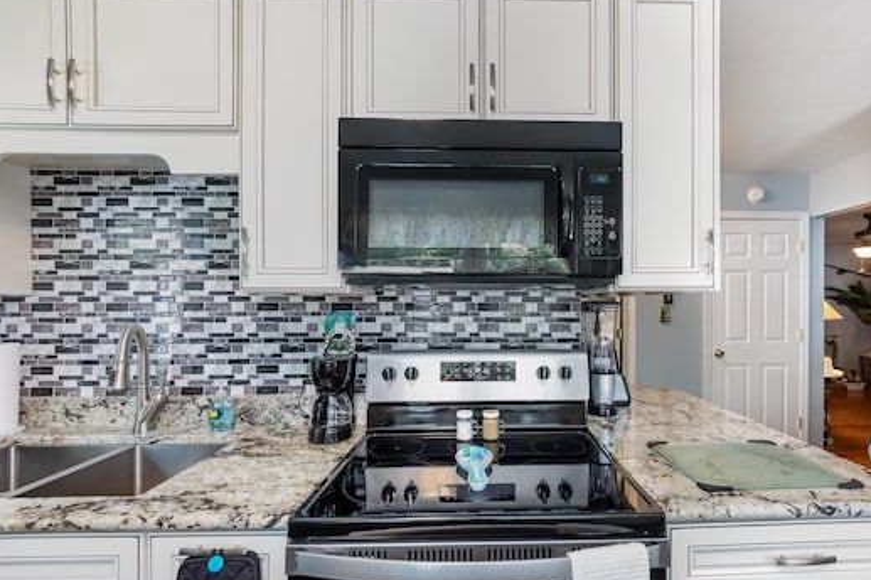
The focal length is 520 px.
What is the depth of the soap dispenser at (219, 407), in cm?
160.2
